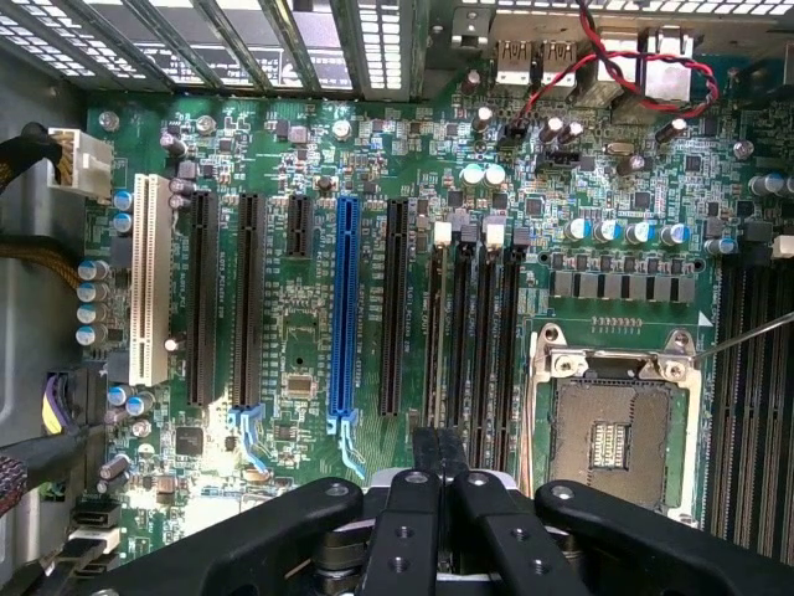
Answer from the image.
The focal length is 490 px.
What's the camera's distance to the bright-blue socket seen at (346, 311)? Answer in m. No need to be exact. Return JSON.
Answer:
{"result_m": 0.20}
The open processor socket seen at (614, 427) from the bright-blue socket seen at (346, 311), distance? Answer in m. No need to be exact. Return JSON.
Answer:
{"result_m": 0.12}
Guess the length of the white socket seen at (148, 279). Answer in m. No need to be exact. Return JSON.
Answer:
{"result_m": 0.08}
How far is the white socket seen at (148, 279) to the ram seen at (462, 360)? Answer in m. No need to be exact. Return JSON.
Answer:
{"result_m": 0.13}
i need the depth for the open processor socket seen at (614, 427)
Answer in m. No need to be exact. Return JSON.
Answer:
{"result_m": 0.21}
